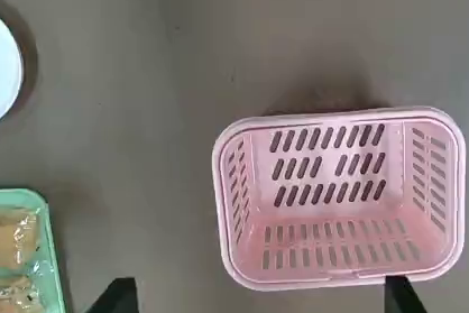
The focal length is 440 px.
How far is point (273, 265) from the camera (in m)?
0.52
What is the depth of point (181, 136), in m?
0.61
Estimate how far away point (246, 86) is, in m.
0.60
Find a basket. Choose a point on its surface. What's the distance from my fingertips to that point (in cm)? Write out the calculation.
Where the fingertips would meet: at (264, 279), depth ~ 15.6 cm
Basket: at (338, 199), depth ~ 62.7 cm
Forward = object depth - fingertip depth = 62.7 - 15.6 = 47.1 cm
Right of the fingertips ~ 8.0 cm
Down from the fingertips ~ 4.9 cm
Straight-line distance = sqrt(forward**2 + right**2 + down**2) = sqrt(47.1**2 + 8.0**2 + 4.9**2) = 48.0 cm
